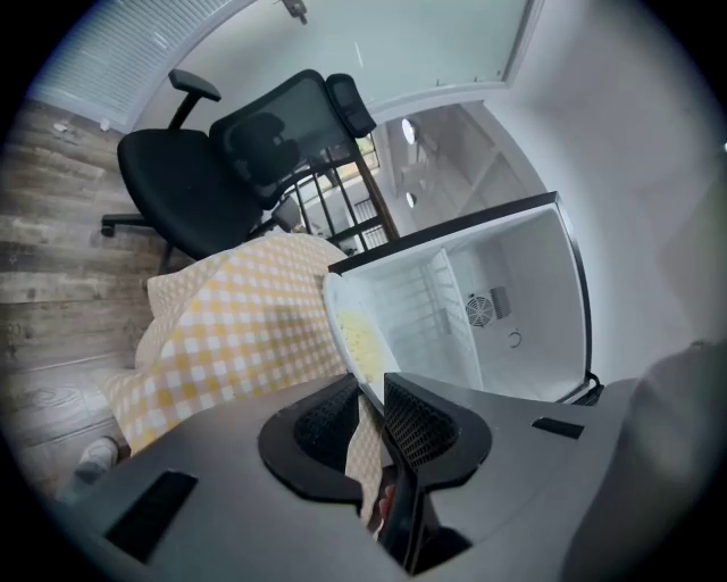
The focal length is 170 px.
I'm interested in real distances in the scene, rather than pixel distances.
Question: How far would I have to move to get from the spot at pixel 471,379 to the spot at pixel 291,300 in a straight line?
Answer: about 15.4 inches

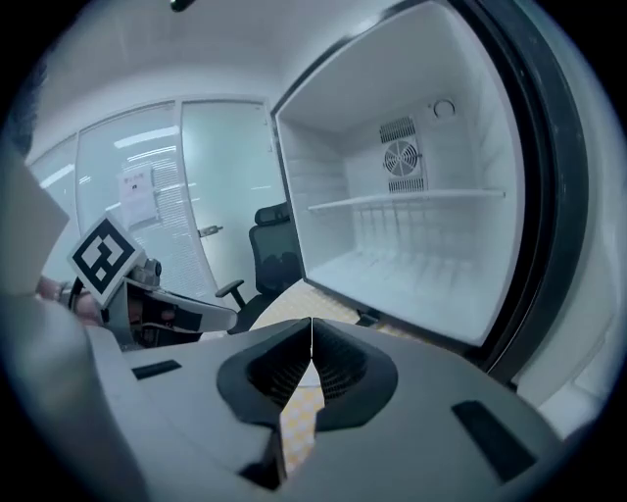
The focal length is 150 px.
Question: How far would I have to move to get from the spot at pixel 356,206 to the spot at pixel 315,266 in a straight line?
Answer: about 8.7 inches

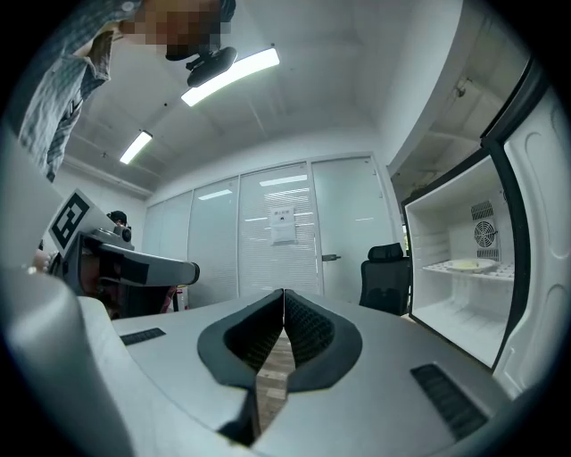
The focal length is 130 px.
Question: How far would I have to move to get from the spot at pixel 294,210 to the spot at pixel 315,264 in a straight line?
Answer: about 28.6 inches

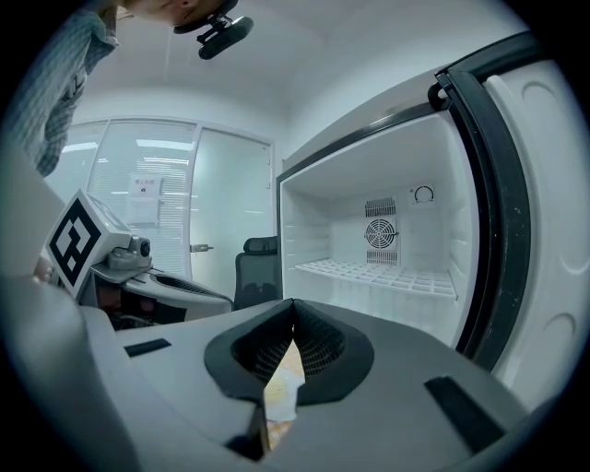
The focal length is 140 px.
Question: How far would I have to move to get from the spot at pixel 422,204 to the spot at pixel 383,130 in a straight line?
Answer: about 8.8 inches

